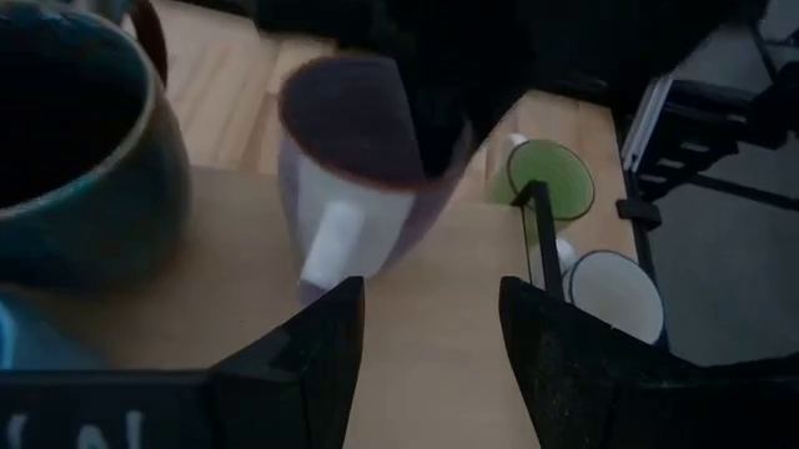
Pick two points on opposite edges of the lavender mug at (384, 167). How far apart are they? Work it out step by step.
Real size ≈ 8.2 cm
Opposite edges: (280, 187), (467, 152)
Size in pixels = √((467 - 280)² + (187 - 152)²) = 190 px
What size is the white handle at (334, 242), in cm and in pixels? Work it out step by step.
Real size ≈ 3.4 cm
Opposite edges: (318, 287), (349, 202)
Size in pixels = √((349 - 318)² + (287 - 202)²) = 90 px
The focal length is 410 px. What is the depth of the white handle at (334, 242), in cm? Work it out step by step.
Depth = focal length × real size / size in pixels = 410 × 3.4 / 90 = 15.5 cm
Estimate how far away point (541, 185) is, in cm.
27.1
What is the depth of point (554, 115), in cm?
56.4
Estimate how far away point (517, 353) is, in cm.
9.4
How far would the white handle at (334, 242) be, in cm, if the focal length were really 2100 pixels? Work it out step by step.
Depth = focal length × real size / size in pixels = 2100 × 3.4 / 90 = 79.3 cm
